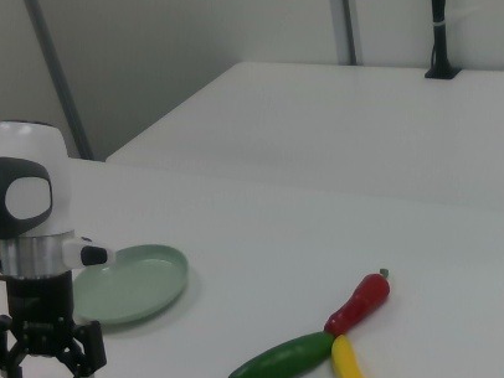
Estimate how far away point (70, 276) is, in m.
0.928
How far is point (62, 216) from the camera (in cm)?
90.2
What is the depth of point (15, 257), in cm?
87.8
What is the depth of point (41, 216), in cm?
84.6
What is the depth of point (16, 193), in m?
0.801
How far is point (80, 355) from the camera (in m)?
0.940
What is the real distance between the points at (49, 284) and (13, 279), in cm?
5.5
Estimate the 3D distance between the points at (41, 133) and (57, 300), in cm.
20.1
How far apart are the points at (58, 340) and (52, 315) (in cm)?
3.7
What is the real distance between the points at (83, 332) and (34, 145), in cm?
23.0
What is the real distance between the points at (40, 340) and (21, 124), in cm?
26.2
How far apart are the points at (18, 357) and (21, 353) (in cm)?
0.8
